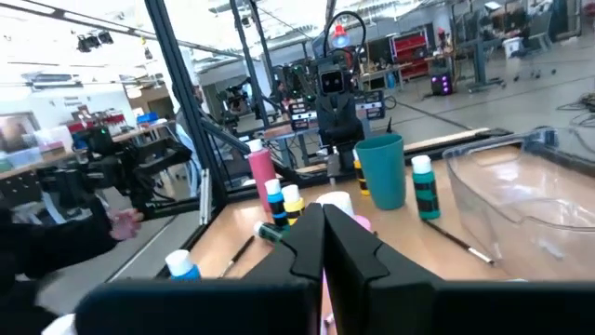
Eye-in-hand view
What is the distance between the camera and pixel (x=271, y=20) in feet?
I'd say 15.5 feet.

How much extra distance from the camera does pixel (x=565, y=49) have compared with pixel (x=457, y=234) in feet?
Close to 15.2 feet.

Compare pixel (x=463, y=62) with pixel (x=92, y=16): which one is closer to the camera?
That would be pixel (x=92, y=16).

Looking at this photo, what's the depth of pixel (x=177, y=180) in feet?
About 16.6 feet from the camera.

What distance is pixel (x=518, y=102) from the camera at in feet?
Looks like 13.3 feet.

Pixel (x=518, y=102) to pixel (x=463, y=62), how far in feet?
My estimate is 6.1 feet.

